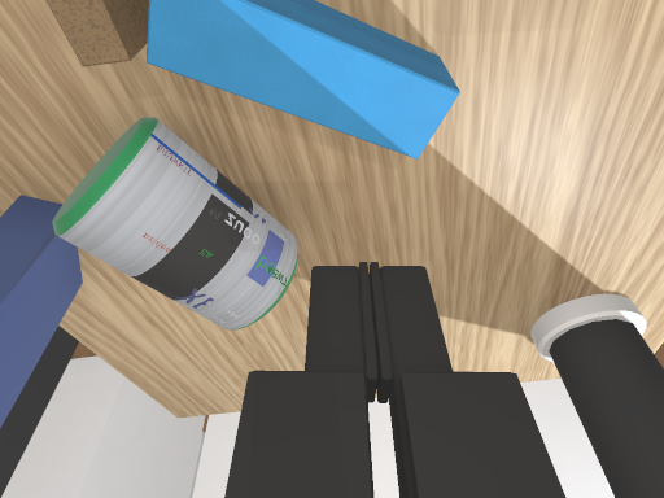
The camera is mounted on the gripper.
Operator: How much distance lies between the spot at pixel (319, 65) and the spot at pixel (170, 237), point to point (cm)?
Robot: Approximately 10.1 cm
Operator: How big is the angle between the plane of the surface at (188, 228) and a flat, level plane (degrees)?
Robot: Approximately 45 deg
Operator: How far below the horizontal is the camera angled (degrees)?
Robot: Approximately 45 deg
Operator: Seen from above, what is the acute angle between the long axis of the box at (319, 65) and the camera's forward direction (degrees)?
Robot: Approximately 67 deg
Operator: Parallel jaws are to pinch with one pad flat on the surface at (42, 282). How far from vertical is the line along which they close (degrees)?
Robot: Approximately 90 deg
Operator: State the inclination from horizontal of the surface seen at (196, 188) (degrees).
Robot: Approximately 74 deg
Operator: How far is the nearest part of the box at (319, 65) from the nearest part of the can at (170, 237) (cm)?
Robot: Approximately 3.3 cm
